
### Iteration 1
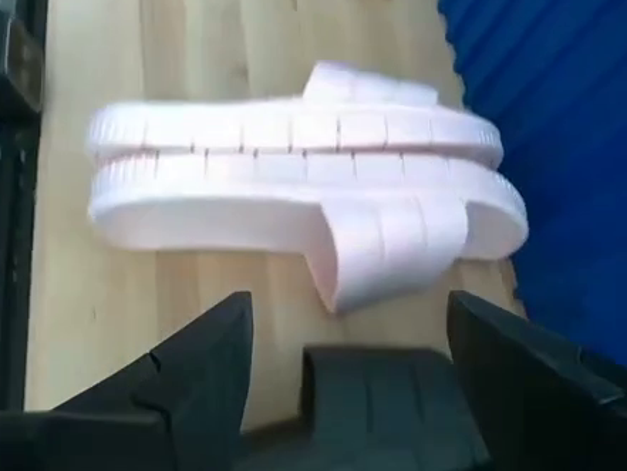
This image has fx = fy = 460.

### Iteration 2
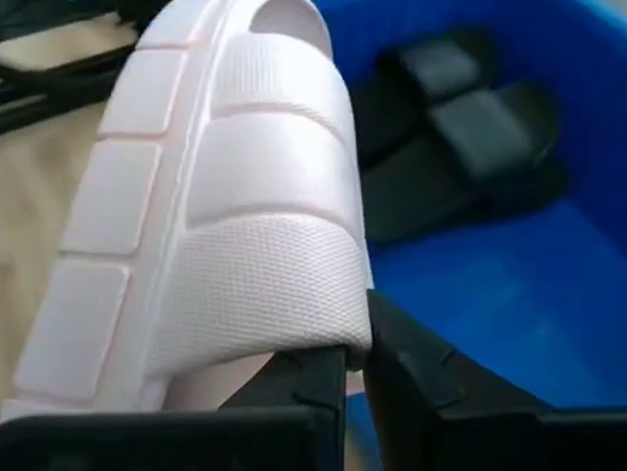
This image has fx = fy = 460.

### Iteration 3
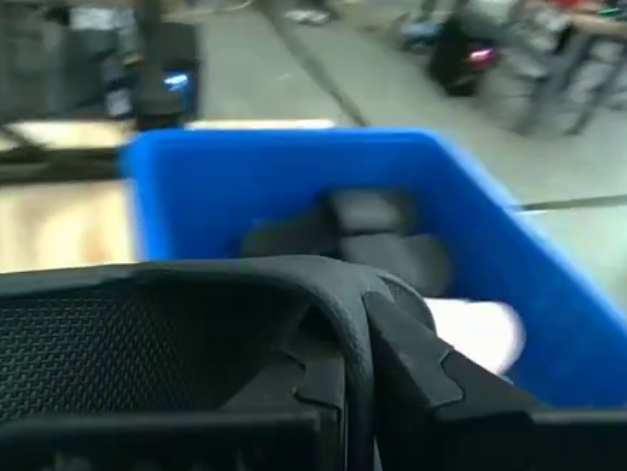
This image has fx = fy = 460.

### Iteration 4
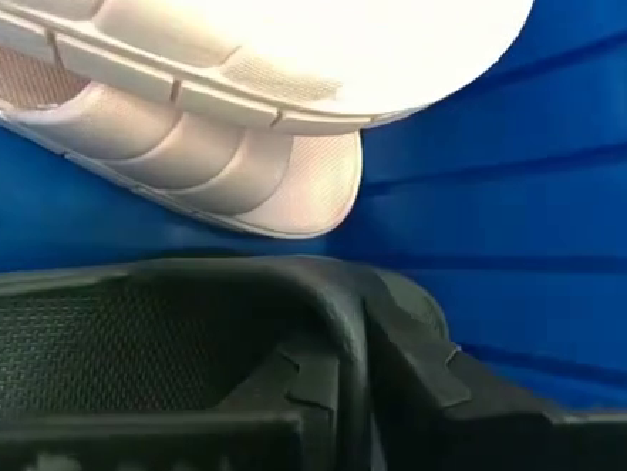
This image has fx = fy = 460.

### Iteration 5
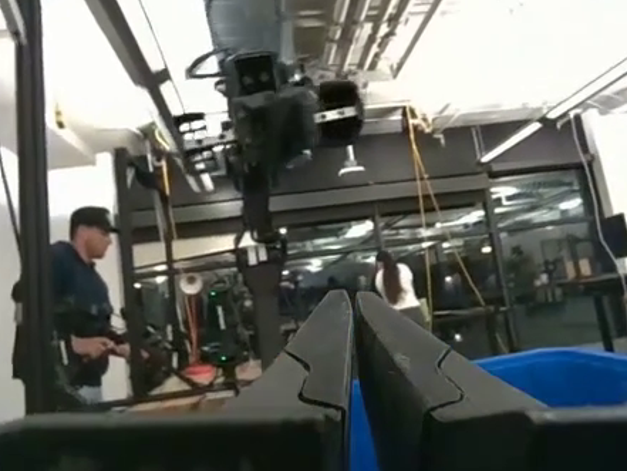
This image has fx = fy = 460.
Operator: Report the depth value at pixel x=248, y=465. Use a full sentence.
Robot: The distance from the camera to pixel x=248, y=465 is 3.6 cm.
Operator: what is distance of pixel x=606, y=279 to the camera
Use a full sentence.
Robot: In camera coordinates, pixel x=606, y=279 has a depth of 379.4 cm.
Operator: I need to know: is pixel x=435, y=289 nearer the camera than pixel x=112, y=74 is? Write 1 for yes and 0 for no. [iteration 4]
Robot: 0
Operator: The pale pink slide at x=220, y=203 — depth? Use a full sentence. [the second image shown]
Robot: The pale pink slide at x=220, y=203 appears at a camera distance of 9.1 cm.
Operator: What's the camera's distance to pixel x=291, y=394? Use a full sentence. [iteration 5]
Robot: The distance from the camera to pixel x=291, y=394 is 6.2 cm.
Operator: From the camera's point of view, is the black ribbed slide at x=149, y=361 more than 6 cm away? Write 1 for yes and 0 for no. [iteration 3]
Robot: 1
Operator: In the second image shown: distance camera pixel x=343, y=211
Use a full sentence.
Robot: Pixel x=343, y=211 has a depth from the camera of 9.5 cm.
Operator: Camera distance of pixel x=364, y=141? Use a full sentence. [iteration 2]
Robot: Pixel x=364, y=141 sits 52.8 cm from the camera.
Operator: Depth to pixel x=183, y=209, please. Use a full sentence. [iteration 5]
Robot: From the lens, pixel x=183, y=209 is about 510.3 cm away.
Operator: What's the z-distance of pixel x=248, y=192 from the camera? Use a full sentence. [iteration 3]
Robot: From where the picture was taken, pixel x=248, y=192 is about 62.7 cm away.
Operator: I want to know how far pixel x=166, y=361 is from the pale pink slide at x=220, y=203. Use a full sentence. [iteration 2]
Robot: Going straight from pixel x=166, y=361 to the pale pink slide at x=220, y=203 covers 3.1 cm.
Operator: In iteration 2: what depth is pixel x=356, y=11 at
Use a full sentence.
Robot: The depth of pixel x=356, y=11 is 48.6 cm.
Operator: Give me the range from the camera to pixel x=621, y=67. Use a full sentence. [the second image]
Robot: The z-distance from the camera to pixel x=621, y=67 is 45.9 cm.
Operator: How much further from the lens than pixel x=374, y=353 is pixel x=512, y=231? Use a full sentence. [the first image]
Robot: From the camera, pixel x=512, y=231 is more distant than pixel x=374, y=353 by 4.7 cm.
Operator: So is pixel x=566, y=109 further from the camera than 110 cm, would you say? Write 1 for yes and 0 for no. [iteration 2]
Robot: 0
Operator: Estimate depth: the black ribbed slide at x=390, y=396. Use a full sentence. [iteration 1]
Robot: The black ribbed slide at x=390, y=396 appears at a camera distance of 19.5 cm.
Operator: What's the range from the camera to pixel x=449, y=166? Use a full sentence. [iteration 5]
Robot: Seen from the camera, pixel x=449, y=166 lies at a depth of 512.5 cm.
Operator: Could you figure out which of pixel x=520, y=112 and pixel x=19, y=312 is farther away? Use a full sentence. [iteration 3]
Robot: Of pixel x=520, y=112 and pixel x=19, y=312, the one farther from the camera is pixel x=520, y=112.
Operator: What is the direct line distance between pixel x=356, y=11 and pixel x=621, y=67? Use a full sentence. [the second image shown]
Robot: Pixel x=356, y=11 and pixel x=621, y=67 are 27.6 cm apart.
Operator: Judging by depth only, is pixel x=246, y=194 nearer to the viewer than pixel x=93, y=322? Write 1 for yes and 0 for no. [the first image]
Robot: 1
